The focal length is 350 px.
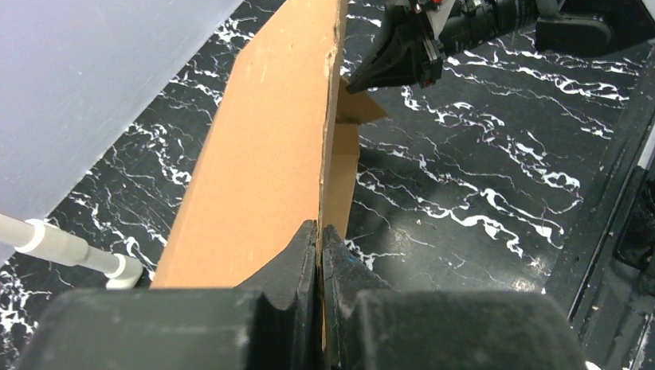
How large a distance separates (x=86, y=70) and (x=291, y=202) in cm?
58.1

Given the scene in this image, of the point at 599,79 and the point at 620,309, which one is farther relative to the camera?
the point at 599,79

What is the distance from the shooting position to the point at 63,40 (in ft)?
1.65

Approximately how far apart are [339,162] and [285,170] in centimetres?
32.0

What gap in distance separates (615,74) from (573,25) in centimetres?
31.4

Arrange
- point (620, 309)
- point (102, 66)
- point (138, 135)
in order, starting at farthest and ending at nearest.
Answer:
1. point (138, 135)
2. point (102, 66)
3. point (620, 309)

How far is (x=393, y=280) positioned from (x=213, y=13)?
621 millimetres

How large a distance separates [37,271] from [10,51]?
1.090 ft

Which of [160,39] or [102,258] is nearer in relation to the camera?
[102,258]

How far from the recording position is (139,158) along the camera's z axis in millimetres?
599

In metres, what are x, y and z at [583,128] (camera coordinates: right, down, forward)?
(0.357, -0.079, 0.479)

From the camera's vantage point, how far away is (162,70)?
2.148 ft

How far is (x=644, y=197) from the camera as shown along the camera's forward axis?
0.42 m

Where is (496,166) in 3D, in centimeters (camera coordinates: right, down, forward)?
(23.4, -2.5, 47.7)

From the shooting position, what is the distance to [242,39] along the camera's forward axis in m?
0.68

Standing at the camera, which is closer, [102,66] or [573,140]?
[573,140]

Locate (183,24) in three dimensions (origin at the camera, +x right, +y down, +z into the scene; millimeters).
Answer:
(-274, -306, 651)

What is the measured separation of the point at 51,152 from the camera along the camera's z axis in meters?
0.55

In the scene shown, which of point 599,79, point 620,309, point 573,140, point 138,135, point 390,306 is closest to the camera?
point 390,306

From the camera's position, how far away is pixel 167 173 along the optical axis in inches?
22.60

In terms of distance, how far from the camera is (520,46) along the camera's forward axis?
1.818 feet

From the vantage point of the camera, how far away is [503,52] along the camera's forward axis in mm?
556

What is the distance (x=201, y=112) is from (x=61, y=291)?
1.183ft
